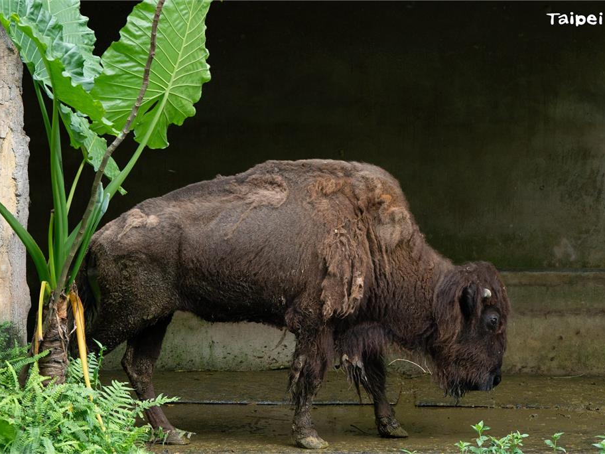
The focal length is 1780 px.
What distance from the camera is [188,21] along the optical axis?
8723 millimetres

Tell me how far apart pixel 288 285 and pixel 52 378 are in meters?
3.12

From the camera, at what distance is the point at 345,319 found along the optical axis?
36.4ft

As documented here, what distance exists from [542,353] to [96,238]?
6.08 metres

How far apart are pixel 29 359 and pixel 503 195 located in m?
8.93

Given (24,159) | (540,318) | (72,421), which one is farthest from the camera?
(540,318)

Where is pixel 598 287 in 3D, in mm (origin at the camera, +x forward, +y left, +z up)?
(15956, -2657, -540)

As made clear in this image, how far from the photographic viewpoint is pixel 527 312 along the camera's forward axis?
15.9 metres

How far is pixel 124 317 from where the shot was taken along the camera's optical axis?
10.8m

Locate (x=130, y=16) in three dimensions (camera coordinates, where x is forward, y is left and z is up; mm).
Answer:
(8640, 836, 1023)

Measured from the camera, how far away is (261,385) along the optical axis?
1480 cm

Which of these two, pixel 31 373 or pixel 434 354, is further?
pixel 434 354

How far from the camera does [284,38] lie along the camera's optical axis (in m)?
15.9

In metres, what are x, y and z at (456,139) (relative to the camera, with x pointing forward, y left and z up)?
(16.15, -1.40, 0.80)

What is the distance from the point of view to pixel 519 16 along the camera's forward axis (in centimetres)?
1590

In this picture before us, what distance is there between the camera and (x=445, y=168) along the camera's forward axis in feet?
53.0

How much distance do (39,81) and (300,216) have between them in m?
3.32

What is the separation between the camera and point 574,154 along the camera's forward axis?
1609 centimetres

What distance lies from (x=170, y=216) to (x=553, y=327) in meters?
5.85

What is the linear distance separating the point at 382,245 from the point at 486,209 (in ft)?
17.0

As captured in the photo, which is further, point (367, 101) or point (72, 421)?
point (367, 101)

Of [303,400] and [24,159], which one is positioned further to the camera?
[303,400]

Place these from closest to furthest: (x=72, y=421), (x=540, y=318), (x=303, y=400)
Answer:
(x=72, y=421), (x=303, y=400), (x=540, y=318)
